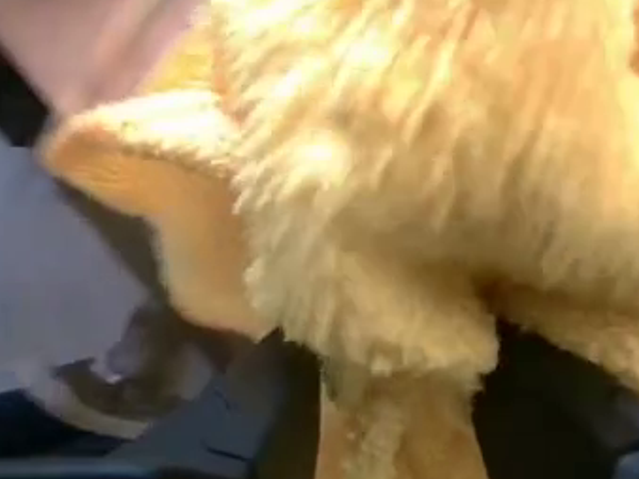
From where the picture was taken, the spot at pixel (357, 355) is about 3.0 in away.
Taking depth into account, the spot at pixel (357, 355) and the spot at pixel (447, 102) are 1.3 in apart.
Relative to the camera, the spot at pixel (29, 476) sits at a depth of 1.4 in.
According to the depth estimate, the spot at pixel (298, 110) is 2.9 in from the camera.
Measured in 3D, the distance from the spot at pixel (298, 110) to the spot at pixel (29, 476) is 1.9 in.
